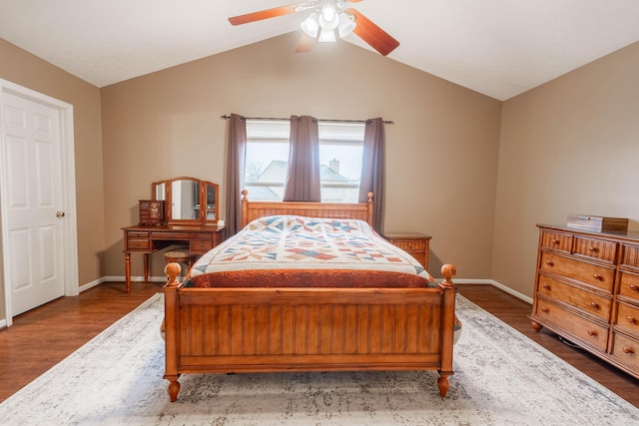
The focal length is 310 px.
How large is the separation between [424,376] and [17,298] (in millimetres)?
3850

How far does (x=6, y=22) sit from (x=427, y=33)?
12.8ft

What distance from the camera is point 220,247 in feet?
8.52

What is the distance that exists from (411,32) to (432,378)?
135 inches

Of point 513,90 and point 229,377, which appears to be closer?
point 229,377

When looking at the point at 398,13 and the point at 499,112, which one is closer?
the point at 398,13

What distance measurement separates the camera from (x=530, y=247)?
3787 millimetres

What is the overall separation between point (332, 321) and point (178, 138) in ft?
11.3

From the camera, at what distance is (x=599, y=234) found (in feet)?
7.72

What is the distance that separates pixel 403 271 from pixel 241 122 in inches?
120

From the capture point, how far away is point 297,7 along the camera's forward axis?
85.6 inches

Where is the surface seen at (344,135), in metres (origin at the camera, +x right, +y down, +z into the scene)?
(0.35, -1.08, 4.35)

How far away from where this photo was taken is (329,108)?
13.9ft

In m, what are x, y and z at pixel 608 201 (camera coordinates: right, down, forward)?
(2.64, -0.11, 2.86)

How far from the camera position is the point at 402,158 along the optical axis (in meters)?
4.34

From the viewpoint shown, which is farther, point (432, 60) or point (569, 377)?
point (432, 60)

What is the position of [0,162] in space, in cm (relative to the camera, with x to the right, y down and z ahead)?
(-281, -45, 275)

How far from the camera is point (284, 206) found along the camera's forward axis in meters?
4.14

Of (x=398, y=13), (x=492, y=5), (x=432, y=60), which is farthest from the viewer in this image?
(x=432, y=60)

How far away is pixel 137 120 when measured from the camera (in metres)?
4.14

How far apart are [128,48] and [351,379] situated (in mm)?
3977

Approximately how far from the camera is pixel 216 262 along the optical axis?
2039mm

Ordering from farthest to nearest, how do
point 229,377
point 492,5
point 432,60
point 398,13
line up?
point 432,60 → point 398,13 → point 492,5 → point 229,377
